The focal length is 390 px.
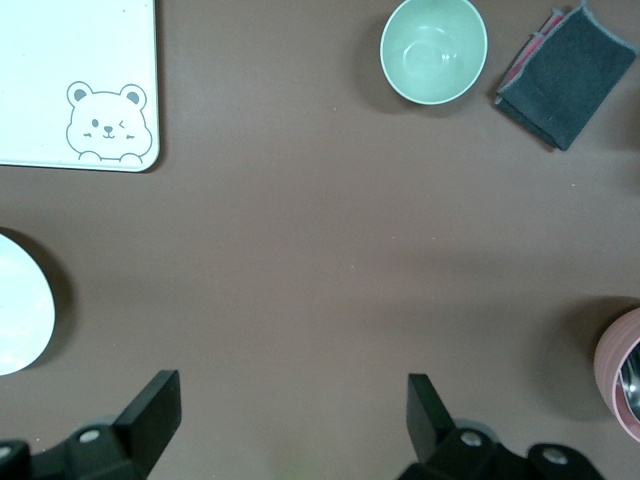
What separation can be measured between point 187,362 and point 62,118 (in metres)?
0.377

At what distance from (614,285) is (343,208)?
0.393 m

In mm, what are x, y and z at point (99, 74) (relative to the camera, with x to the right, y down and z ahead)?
(-286, -214, 492)

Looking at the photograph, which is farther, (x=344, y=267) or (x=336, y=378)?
(x=336, y=378)

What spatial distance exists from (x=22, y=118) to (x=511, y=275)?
691mm

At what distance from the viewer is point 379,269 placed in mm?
537

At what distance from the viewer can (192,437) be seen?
1.974ft

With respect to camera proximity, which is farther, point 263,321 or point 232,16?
point 263,321

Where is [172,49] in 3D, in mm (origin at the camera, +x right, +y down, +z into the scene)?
(-190, -243, 486)

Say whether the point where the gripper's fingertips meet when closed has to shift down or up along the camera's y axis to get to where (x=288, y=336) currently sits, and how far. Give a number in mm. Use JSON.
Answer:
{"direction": "down", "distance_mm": 78}

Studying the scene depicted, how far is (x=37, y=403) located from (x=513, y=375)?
2.385ft

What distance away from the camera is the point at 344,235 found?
0.528 meters

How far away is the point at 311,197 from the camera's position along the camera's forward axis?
20.44 inches

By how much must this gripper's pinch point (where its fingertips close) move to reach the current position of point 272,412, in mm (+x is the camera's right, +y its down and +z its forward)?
(-65, 201, 424)

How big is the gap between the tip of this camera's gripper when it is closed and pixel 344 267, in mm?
377

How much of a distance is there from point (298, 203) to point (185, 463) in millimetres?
455

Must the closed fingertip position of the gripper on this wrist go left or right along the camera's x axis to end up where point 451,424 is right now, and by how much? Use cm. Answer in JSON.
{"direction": "right", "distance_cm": 5.0}

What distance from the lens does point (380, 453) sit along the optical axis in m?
0.598

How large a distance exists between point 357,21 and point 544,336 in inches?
19.60

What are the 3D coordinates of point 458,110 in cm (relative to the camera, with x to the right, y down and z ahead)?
(17.4, -16.7, 49.2)

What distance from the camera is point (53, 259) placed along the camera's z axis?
548mm

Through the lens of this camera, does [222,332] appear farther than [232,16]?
Yes

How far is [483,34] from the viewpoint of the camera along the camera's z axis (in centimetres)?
42.4

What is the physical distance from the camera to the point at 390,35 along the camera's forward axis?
44.3 cm

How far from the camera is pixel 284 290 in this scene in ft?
1.796
